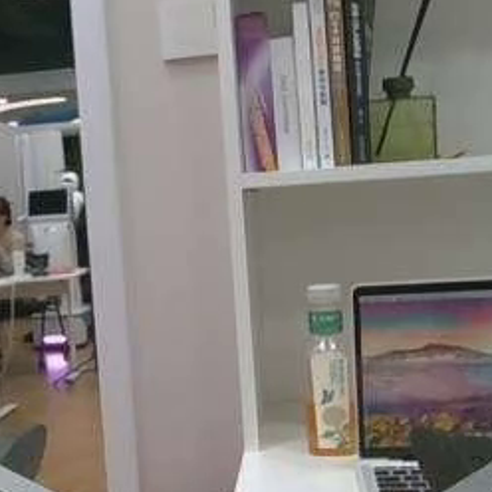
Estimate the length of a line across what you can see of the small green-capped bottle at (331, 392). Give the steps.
True size ≈ 20.3 cm
Opposite edges: (329, 284), (333, 454)
Apparent size = √((333 − 329)² + (454 − 284)²) = 170 px
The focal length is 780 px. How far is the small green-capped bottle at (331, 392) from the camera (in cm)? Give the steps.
Depth = focal length × true size / apparent size = 780 × 20.3 / 170 = 93.1 cm
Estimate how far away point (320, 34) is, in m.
0.97
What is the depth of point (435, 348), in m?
0.83
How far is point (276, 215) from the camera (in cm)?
117.6
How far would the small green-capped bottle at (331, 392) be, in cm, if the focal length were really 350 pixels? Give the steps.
Depth = focal length × true size / apparent size = 350 × 20.3 / 170 = 41.8 cm
